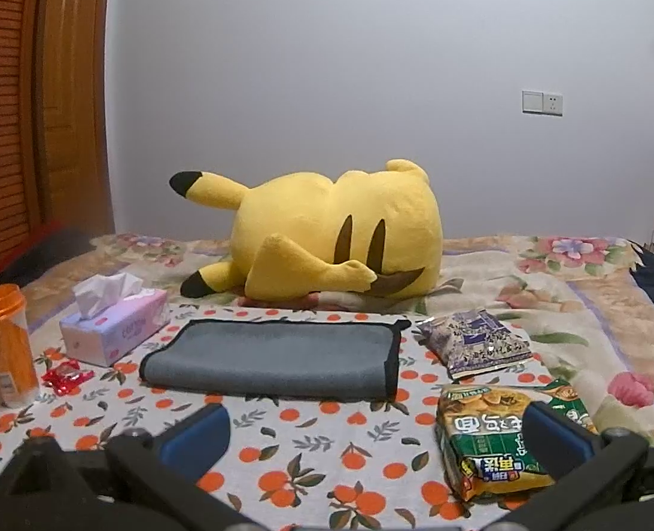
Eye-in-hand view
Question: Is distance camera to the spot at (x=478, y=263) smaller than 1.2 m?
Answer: Yes.

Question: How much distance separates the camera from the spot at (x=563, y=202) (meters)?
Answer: The spot at (x=563, y=202) sits about 1.61 m away.

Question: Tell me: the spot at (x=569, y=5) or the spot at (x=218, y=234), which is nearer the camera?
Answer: The spot at (x=569, y=5) is closest.

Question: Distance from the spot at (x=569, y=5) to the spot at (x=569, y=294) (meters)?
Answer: It comes to 1.39 m.

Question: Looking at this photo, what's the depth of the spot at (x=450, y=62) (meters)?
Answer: Estimated at 1.57 m.

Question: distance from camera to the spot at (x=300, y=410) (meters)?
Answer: About 0.43 m from the camera.

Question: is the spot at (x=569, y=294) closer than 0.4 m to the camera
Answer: No.

